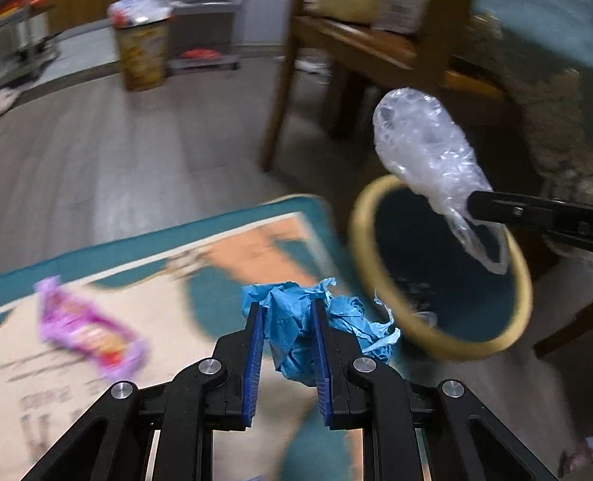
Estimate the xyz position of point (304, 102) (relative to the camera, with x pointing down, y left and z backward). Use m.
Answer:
(-0.526, -0.034, -1.027)

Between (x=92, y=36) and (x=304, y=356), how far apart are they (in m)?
2.980

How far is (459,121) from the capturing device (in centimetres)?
36.1

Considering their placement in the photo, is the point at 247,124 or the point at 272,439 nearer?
the point at 272,439

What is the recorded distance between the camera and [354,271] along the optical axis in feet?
0.969

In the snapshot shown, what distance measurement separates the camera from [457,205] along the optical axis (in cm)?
16.6

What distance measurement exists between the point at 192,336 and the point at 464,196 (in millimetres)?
236

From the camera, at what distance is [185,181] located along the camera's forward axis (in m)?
0.664

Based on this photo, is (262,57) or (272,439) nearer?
(272,439)

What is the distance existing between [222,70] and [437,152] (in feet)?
4.206

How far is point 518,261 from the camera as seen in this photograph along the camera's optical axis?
1.042 feet

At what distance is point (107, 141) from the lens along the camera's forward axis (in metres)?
0.719

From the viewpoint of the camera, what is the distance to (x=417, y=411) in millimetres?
67

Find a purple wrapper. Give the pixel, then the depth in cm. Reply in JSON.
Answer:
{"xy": [90, 329], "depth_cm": 19.3}

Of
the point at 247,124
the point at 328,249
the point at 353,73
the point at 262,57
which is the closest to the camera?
the point at 328,249

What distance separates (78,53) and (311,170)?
2.024 m

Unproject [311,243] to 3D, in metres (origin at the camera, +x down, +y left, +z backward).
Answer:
(0.003, -0.016, -0.307)

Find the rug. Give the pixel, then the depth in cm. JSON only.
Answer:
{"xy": [99, 277], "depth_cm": 23.9}

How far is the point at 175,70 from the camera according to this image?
1.045 meters

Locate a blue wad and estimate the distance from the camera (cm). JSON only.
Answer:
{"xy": [292, 327], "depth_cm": 11.8}
